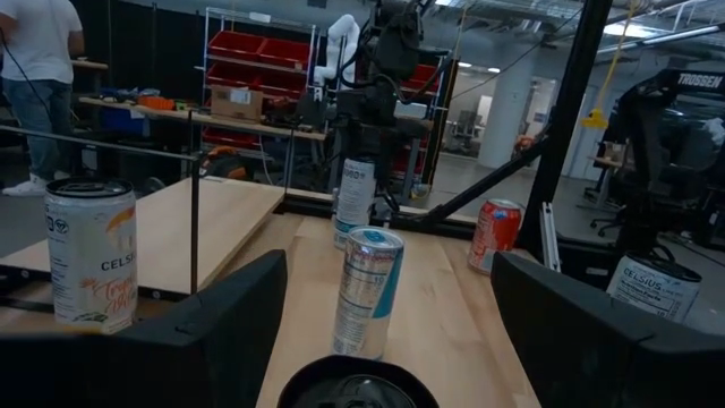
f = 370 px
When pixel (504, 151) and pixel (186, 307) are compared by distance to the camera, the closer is pixel (186, 307).
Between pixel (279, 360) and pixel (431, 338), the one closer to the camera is pixel (279, 360).
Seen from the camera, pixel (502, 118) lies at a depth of 15 feet.
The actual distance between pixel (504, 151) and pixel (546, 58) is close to 4 feet.
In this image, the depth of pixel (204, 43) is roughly 12 feet.
